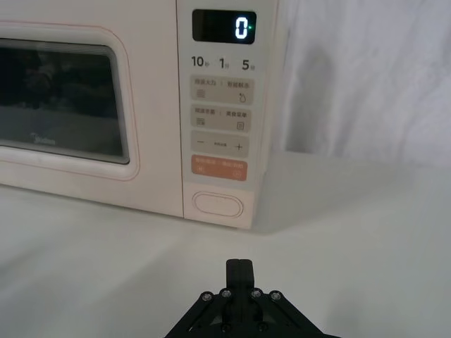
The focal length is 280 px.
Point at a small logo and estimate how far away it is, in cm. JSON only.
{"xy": [38, 140], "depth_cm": 32.9}
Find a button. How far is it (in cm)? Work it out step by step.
Position in the image: (212, 203)
Opposite edges: (192, 200), (243, 208)
Size in the image = √((243 - 192)² + (208 - 200)²) = 52 px
Real size ≈ 5.7 cm
Depth = focal length · real size / size in the image = 280 · 5.7 / 52 = 30.7 cm
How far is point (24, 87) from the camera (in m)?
0.29
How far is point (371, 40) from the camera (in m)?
0.50
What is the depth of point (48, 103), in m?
0.30
